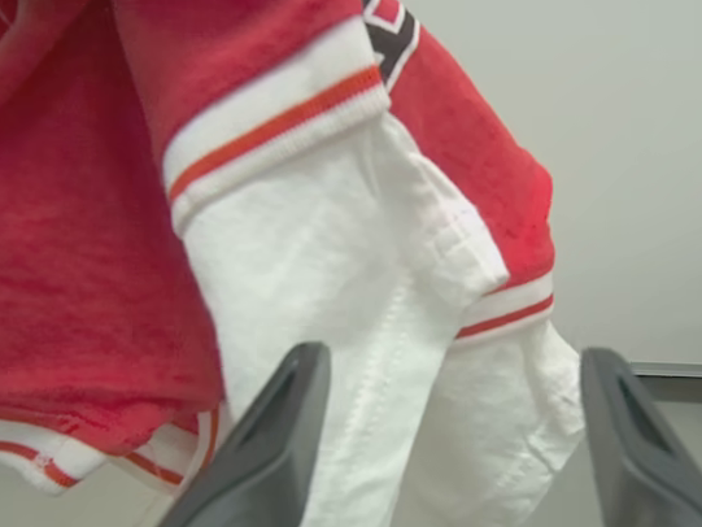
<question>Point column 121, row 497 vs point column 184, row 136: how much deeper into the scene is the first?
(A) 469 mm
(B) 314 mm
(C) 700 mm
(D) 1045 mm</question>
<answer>(C) 700 mm</answer>
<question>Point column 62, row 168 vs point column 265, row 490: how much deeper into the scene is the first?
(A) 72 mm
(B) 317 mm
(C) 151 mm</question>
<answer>(A) 72 mm</answer>
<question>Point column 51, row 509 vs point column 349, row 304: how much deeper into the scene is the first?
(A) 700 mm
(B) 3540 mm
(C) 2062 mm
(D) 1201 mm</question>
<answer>(A) 700 mm</answer>
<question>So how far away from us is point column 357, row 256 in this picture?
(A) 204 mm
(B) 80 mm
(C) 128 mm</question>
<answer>(C) 128 mm</answer>
